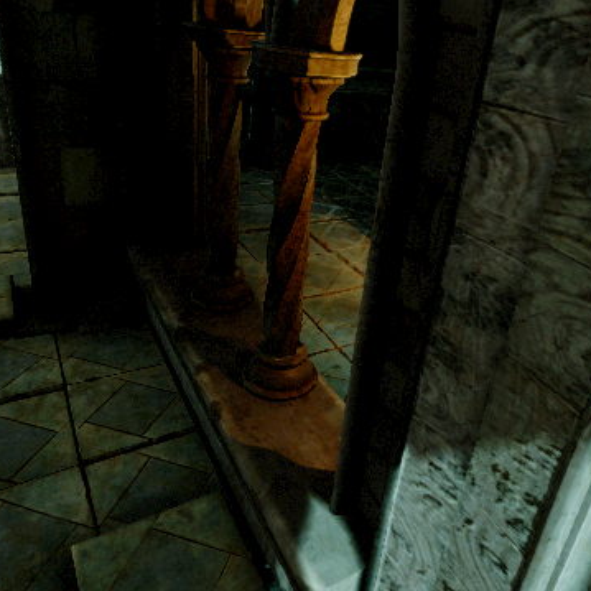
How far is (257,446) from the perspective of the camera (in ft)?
8.93

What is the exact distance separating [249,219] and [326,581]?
570cm

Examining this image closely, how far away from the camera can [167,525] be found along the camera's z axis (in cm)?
305

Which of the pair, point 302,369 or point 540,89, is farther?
point 302,369

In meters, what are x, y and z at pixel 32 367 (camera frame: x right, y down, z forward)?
(-1.97, 0.52, 4.32)

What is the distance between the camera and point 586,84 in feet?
3.23

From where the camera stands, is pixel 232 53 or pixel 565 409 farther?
pixel 232 53

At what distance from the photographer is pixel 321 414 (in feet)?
9.66

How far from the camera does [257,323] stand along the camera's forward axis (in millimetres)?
3675

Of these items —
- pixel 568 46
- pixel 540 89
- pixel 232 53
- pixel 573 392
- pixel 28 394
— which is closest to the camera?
pixel 568 46

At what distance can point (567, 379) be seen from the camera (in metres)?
1.16

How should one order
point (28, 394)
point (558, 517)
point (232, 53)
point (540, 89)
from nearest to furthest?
1. point (540, 89)
2. point (558, 517)
3. point (232, 53)
4. point (28, 394)

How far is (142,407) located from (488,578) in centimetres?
296

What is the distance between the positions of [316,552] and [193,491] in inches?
54.7

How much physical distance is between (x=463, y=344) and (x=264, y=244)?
5.44 m

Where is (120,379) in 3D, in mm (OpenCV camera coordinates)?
(-1296, 612, 4263)

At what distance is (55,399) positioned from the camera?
4.08 metres

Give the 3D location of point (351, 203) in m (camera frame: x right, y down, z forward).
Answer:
(0.94, -1.51, 8.31)

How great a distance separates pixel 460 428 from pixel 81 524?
8.18ft

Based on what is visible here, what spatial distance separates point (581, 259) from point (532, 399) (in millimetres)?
387

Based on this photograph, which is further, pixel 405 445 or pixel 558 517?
pixel 405 445

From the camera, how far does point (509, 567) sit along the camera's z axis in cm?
145

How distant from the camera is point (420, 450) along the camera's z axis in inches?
68.0
